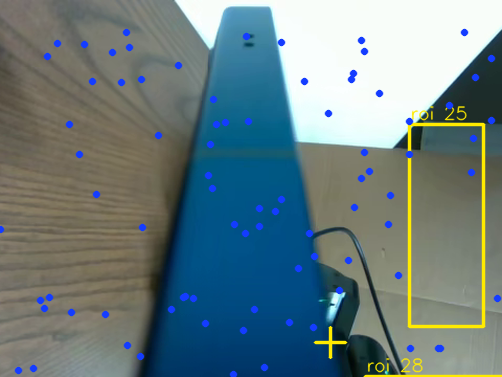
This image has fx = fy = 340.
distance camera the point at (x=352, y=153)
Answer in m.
1.010m.

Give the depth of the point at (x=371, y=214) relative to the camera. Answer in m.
0.978m.

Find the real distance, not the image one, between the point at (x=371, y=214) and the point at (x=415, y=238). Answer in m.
0.128m.

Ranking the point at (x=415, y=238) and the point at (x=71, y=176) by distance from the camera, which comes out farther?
The point at (x=415, y=238).

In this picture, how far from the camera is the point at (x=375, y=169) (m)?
0.987m.

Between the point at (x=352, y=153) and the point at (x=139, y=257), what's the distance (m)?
0.784m.

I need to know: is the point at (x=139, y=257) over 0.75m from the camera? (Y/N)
N.

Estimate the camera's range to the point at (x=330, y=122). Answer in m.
0.818m.

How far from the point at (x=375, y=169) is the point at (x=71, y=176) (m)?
0.883m.

